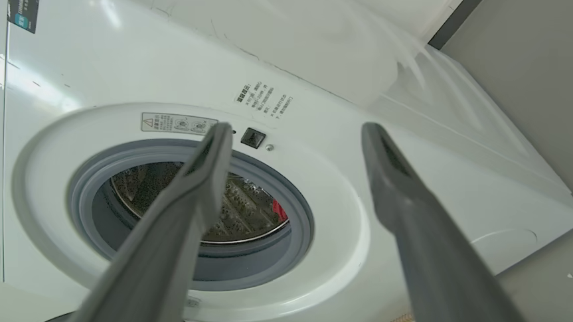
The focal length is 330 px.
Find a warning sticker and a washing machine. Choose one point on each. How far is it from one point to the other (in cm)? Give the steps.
Warning sticker: pixel (259, 96), depth ~ 31.4 cm
Washing machine: pixel (109, 26), depth ~ 27.4 cm
Offset across the image ~ 13.5 cm
Depth offset = 31.4 - 27.4 = 4.0 cm
Total distance = sqrt(offset across the image**2 + depth offset**2) = sqrt(13.5**2 + 4.0**2) = 14.1 cm
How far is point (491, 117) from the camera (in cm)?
58.1
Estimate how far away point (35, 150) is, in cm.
37.3
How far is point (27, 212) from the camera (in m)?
0.443
